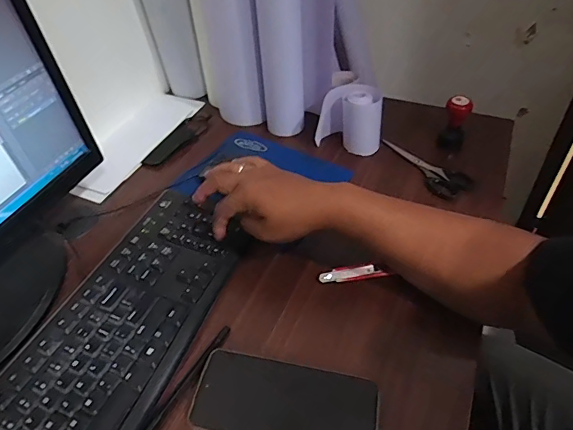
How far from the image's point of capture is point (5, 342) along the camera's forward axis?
0.486 meters

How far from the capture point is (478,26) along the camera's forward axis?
922 mm

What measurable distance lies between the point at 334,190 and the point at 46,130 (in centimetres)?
32.6

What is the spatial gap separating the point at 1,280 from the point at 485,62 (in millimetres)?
1037

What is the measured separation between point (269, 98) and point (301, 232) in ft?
1.028

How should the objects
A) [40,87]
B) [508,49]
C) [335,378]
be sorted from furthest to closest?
1. [508,49]
2. [40,87]
3. [335,378]

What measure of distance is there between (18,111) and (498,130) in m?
0.689

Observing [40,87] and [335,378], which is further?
[40,87]

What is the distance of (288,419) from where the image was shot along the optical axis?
38.1 centimetres

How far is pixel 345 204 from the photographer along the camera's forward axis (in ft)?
1.497

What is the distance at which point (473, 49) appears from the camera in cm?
99.9

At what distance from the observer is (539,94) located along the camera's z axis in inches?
41.34

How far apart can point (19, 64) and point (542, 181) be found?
1.177 meters

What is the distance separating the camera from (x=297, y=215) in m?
0.456

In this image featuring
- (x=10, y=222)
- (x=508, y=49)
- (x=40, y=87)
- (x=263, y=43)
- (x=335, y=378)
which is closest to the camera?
(x=335, y=378)

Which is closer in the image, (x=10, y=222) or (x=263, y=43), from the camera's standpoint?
(x=10, y=222)

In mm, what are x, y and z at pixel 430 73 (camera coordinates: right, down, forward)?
(369, -363, 1125)

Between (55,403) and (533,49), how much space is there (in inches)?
41.51

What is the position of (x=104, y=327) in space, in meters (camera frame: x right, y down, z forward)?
(-0.189, 0.117, 0.454)

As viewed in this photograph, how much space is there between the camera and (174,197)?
588 mm

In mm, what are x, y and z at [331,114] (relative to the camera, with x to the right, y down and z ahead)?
(70, -159, 692)

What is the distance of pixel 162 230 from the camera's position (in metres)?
0.546
